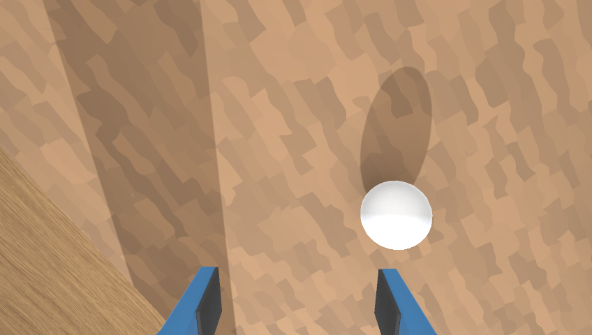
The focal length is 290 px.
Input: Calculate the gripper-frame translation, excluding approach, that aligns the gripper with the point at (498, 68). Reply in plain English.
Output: Go 122mm right and 78mm up.
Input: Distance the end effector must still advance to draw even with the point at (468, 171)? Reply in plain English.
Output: Roughly 105mm.
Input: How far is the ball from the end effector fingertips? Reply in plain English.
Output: The ball is 84mm away.
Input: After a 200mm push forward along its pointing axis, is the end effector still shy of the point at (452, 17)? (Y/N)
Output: N
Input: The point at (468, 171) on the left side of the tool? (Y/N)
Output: N
